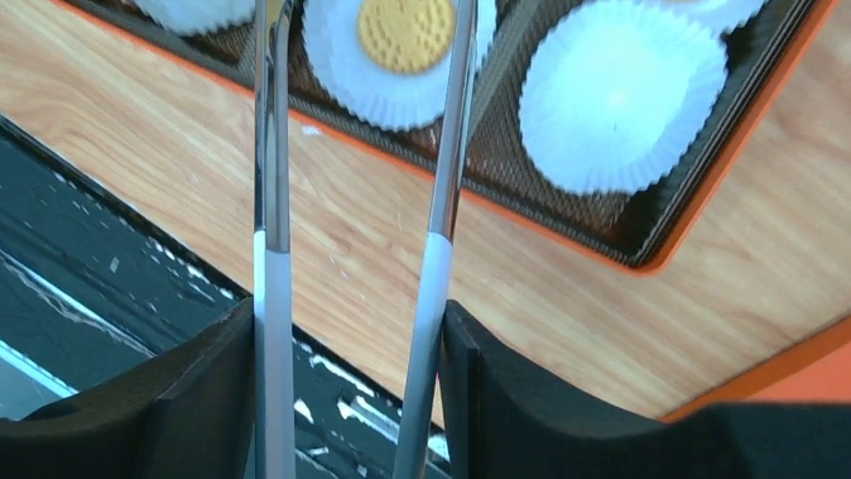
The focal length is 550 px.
Question: To approach the white pleated paper cup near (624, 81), should a gripper at the image's centre head left or right in the picture?
Answer: right

Question: To centre the white pleated paper cup in a zoomed-in view, which direction should the image itself be dragged, right or left?
Answer: left

